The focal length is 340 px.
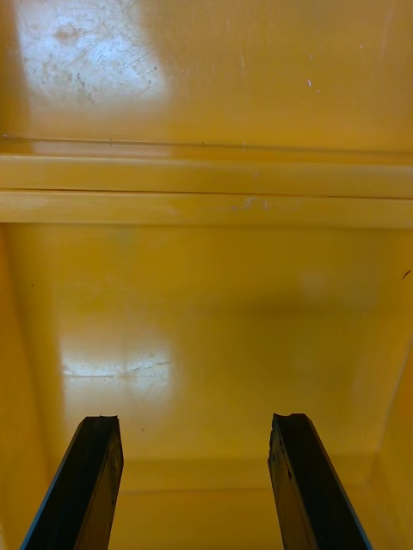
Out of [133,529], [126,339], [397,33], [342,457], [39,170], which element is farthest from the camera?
[342,457]

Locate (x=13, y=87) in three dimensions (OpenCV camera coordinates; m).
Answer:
(-0.106, -0.103, 0.192)

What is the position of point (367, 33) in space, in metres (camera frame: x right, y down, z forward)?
(0.097, -0.133, 0.191)

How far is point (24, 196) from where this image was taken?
15.1 centimetres

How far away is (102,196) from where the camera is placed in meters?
0.153

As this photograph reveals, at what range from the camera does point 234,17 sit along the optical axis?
18.5 centimetres

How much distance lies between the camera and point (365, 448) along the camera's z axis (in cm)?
30.6

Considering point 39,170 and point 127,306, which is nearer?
point 39,170

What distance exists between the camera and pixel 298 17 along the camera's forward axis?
0.186m

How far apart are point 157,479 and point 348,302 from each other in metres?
0.233

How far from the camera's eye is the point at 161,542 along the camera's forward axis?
0.280 m

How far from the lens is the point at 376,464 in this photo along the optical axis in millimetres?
310

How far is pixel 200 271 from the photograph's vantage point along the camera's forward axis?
0.237 metres

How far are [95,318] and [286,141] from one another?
17.7 cm

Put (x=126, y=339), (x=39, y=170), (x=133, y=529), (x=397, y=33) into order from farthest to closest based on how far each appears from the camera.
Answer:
(x=133, y=529)
(x=126, y=339)
(x=397, y=33)
(x=39, y=170)

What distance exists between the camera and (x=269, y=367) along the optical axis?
26.9 cm

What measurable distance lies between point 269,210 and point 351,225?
0.041 meters

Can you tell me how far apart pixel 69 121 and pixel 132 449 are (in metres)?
0.263

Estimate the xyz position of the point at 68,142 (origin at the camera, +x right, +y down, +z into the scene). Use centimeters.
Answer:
(-7.8, -7.5, 20.3)

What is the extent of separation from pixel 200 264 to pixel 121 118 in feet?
0.343

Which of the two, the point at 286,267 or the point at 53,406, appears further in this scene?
the point at 53,406

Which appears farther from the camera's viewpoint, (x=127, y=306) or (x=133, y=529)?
(x=133, y=529)

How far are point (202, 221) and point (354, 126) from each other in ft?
0.412
